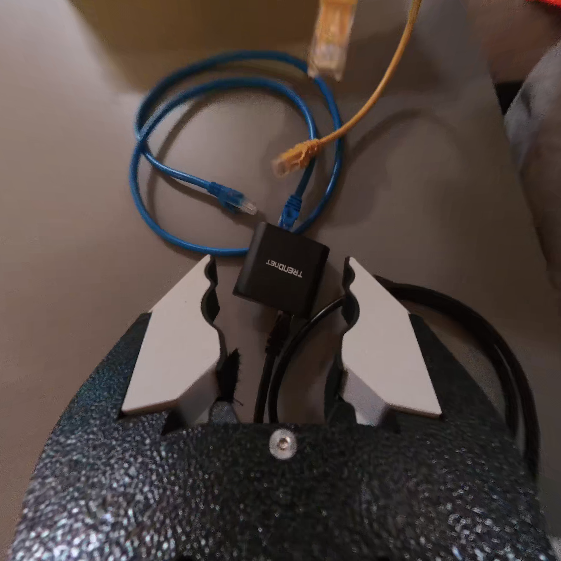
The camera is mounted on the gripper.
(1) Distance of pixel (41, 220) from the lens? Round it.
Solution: 0.20 m
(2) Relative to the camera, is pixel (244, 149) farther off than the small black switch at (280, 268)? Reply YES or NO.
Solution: YES
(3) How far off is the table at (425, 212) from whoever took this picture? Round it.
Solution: 0.18 m
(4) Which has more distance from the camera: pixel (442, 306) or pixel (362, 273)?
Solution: pixel (442, 306)
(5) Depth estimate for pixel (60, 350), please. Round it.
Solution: 0.18 m
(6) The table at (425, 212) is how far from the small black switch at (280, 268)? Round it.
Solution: 0.12 m
